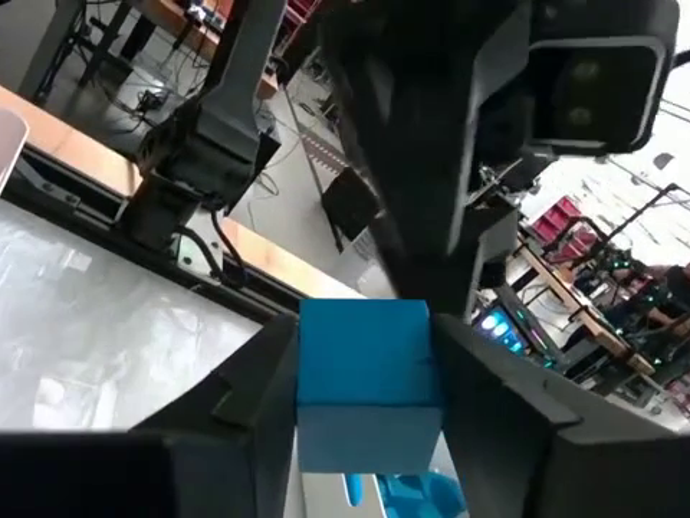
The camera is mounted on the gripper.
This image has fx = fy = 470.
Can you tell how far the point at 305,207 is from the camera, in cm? About 336.0 centimetres.
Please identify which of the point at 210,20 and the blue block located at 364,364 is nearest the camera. Should be the blue block located at 364,364.
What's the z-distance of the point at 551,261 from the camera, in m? Maybe 3.746 metres.
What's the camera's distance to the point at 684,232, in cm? Roughly 350.7 centimetres.
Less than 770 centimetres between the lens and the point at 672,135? yes
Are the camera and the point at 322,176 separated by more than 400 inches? no
